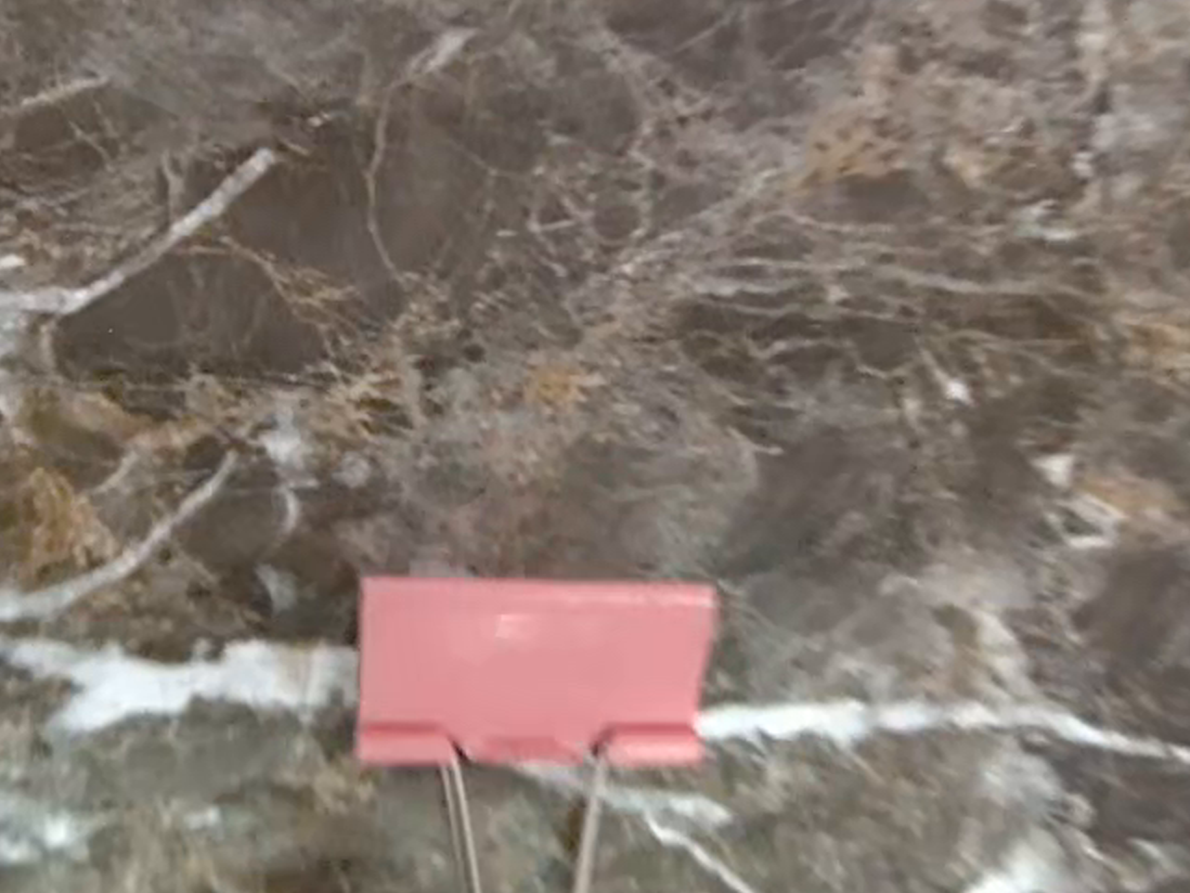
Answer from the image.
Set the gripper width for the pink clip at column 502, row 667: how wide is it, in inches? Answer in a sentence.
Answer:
I'd estimate 1.0 inches.
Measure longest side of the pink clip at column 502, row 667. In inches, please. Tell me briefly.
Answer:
Looks like 2.0 inches.
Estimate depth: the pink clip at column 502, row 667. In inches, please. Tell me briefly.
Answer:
7.0 inches, roughly.
